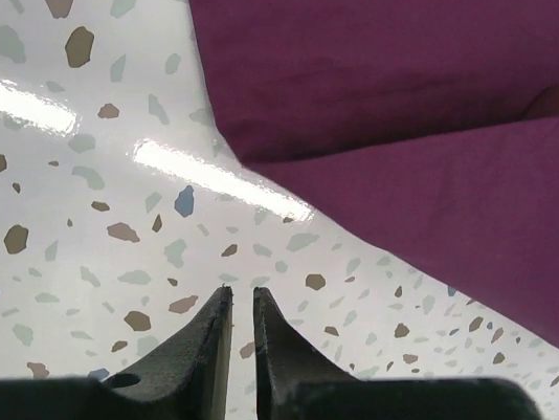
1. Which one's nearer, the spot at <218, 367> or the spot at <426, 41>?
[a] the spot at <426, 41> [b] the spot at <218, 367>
b
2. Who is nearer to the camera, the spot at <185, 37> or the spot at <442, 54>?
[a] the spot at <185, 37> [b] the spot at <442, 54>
a
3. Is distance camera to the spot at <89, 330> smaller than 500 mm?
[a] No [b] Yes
b
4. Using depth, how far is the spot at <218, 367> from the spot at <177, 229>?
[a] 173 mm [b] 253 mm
a
